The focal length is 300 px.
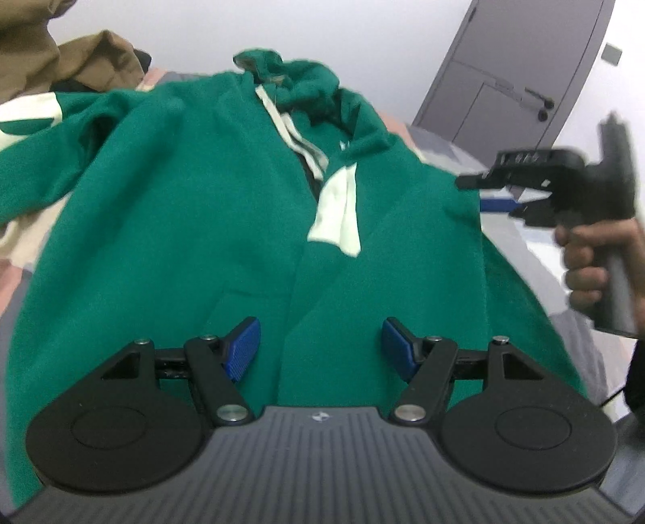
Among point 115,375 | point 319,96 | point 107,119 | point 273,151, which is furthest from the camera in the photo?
point 319,96

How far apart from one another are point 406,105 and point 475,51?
577 mm

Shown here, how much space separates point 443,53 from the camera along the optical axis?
4.689ft

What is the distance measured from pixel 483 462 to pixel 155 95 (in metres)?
0.362

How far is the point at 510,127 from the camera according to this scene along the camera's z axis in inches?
45.86

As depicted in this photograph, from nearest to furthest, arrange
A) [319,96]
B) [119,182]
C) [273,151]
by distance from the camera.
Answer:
[119,182]
[273,151]
[319,96]

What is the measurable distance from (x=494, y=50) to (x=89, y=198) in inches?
71.56

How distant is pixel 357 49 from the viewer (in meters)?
1.321

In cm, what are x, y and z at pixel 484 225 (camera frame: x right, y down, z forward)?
(31.1, -6.0, 51.7)

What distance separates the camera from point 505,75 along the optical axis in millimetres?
1126

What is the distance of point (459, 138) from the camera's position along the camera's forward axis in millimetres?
1451

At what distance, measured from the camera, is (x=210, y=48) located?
1097 mm

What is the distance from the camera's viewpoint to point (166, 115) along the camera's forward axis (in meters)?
0.253

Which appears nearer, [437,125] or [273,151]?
[273,151]

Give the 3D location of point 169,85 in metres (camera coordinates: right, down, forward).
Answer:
(-0.248, -0.283, 0.393)

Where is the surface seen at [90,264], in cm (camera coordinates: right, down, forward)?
(-15.0, 0.5, 15.5)

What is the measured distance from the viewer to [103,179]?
6.87 inches

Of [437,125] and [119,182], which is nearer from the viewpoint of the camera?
[119,182]

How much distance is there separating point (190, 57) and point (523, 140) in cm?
161.4

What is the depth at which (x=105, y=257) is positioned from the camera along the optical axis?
0.164m

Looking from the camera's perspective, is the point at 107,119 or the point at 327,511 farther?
the point at 107,119

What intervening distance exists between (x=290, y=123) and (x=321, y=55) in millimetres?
1161

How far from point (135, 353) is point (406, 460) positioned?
0.087 meters
